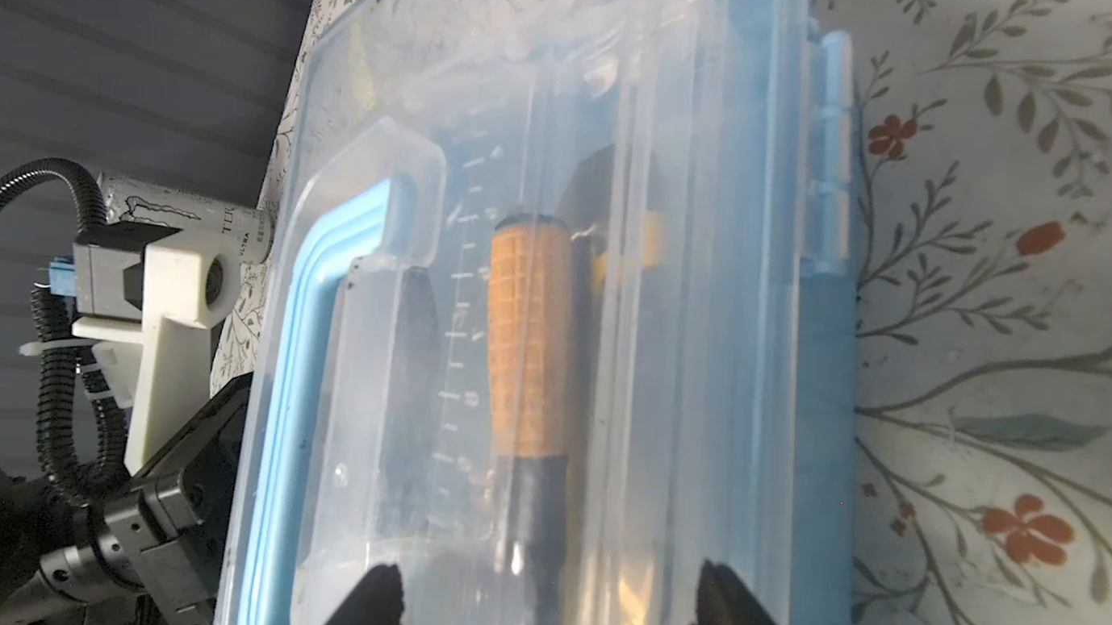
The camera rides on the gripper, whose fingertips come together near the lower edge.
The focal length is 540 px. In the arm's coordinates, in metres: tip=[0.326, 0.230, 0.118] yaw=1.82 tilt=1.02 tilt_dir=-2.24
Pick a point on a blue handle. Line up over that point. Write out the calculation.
Blue handle: at (294, 418)
Where the gripper would land: (790, 531)
Offset right in the picture ≈ -0.080 m
Offset up in the picture ≈ 0.032 m
Picture right, in the arm's axes = (cos(yaw), sin(yaw)) = (cos(1.82), sin(1.82)) = (-0.247, 0.969)
Picture up, in the arm's axes = (-sin(yaw), cos(yaw)) = (-0.969, -0.247)
Move = offset right × picture right + offset up × picture up = -0.080 × (-0.247, 0.969) + 0.032 × (-0.969, -0.247) = (-0.011, -0.085) m
New position = tip + move = (0.326, 0.230) + (-0.011, -0.085) = (0.315, 0.145) m
Length of the move = √((-0.011)² + (-0.085)²) = 0.086 m
Lined up to begin with (within 0.02 m)? 0.086 ≥ 0.02, so no
